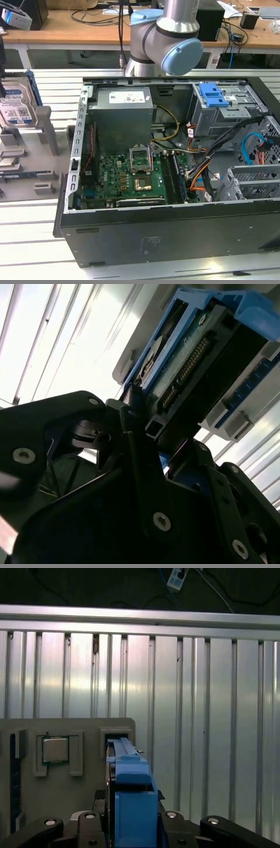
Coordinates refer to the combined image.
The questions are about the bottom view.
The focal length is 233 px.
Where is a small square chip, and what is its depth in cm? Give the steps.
Position in the image: (55, 749)
Edges: (42, 750), (68, 750)
Span in the image = 68 - 42 = 26 px
Physical span ≈ 3.3 cm
Depth = focal length * physical span / span in the image = 233 * 3.3 / 26 = 29.6 cm
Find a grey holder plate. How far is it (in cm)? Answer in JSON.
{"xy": [78, 795], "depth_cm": 31.1}
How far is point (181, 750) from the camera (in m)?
0.33
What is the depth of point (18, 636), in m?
0.32
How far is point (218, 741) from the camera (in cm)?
32.9
